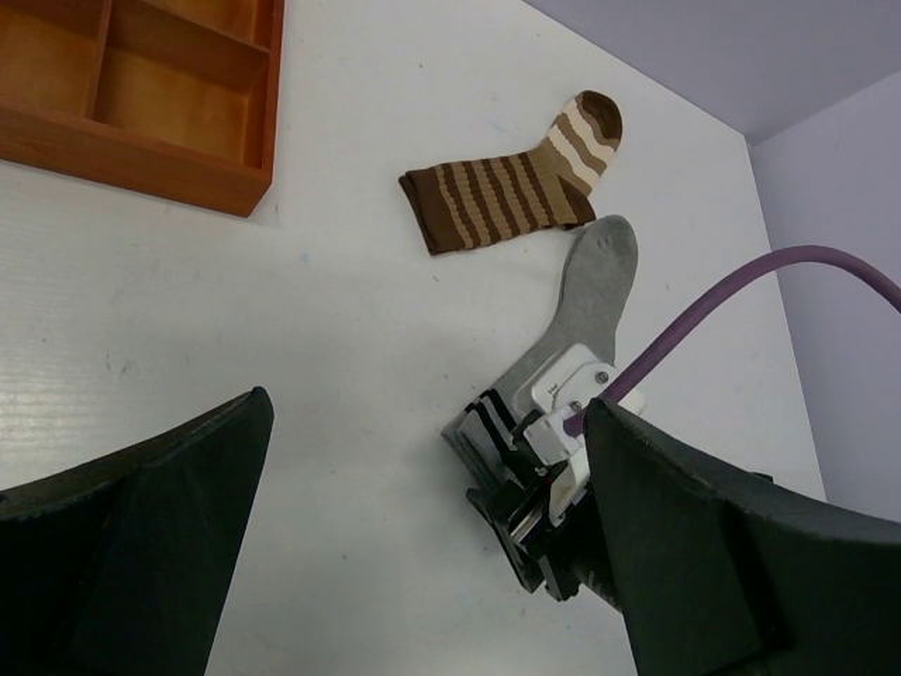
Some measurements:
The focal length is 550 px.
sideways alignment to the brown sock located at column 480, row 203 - Right 2.9 cm
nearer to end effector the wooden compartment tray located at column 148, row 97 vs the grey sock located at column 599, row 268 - The wooden compartment tray
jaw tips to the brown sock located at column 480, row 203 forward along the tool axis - 30.3 cm
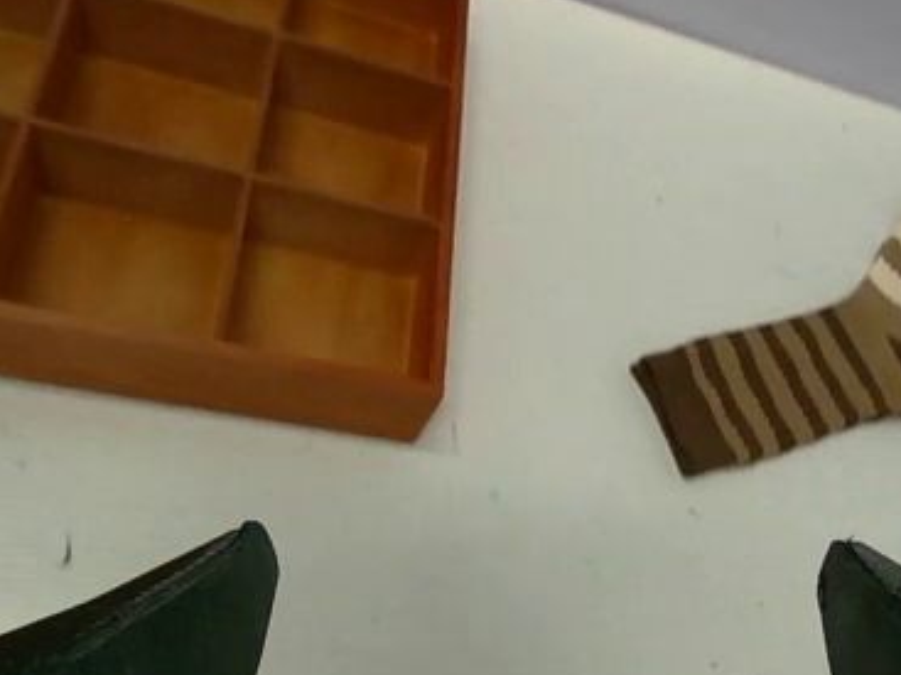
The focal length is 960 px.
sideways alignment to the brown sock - Right 8.5 cm
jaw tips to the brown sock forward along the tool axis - 26.6 cm
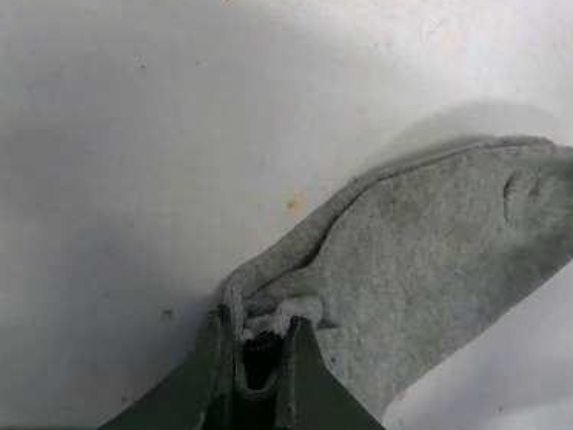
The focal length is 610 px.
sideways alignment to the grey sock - Right 4.5 cm
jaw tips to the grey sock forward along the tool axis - 4.0 cm
